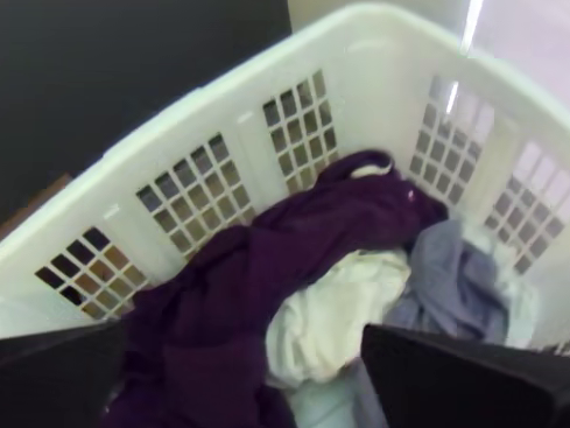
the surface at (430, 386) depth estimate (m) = 0.08
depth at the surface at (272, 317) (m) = 0.37
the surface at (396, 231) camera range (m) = 0.44
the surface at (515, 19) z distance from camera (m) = 0.50
